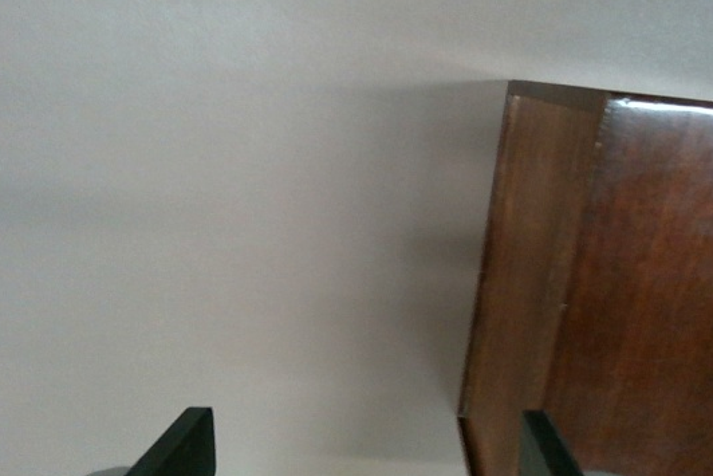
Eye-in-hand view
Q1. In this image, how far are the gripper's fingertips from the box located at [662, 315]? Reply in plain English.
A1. The separation between the fingertips and the box located at [662, 315] measures 7.8 inches.

